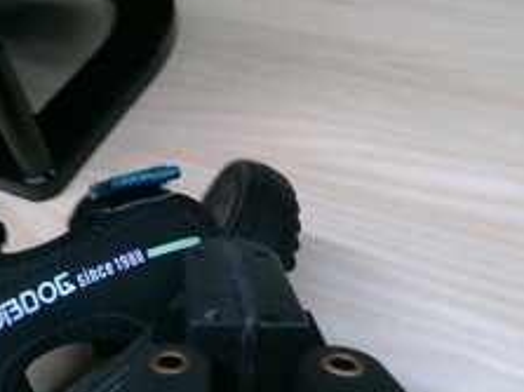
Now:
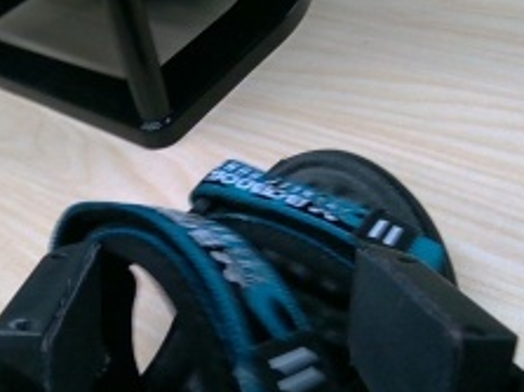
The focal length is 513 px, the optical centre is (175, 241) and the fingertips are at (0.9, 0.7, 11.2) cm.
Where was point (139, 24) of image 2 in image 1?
[10, 86]
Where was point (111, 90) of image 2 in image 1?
out of view
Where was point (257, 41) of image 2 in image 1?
[130, 81]
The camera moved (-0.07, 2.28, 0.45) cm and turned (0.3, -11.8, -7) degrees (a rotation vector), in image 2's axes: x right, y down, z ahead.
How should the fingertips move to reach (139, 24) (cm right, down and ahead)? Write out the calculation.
In image 1: (10, 86)
Lens distortion: small
Corrected for the turn = (10, 86) rotated by (-0.3, 11.8, 7) degrees = (140, 83)
Disparity in y = 83 - 24 = 59 px
Pixels from centre = 83 - 241 = -158 px
Depth = (focal length · move down - pixels from centre · move ahead) / disparity = (513 · 2.28 - (-158) · 0.45) / 59 = (1169.64 - (-71.1)) / 59 = 1240.74 / 59 = 21.0 cm
Right of the camera = (x - centre x) · depth / focal length = (139 - 175) · 21.0 / 513 = -1.5 cm
Down from the camera = (y - centre y) · depth / focal length = (24 - 241) · 21.0 / 513 = -8.9 cm
From the fingertips = (right, down, depth) - fingertips = (-1.5, -8.9, 21.0) - (0.9, 0.7, 11.2) = (-2.4, -9.6, 9.8) cm
Between the fingers? no
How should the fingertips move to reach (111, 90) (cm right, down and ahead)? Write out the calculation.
In image 1: out of view, so can't triangulate
Depth ≈ 27.6 cm
Right of the camera = (x - centre x) · depth / focal length = (111 - 175) · 27.6 / 513 = -3.4 cm
Down from the camera = (y - centre y) · depth / focal length = (90 - 241) · 27.6 / 513 = -8.1 cm
From the fingertips = (right, down, depth) - fingertips = (-3.4, -8.1, 27.6) - (0.9, 0.7, 11.2) = (-4.3, -8.8, 16.4) cm
Between the fingers? no
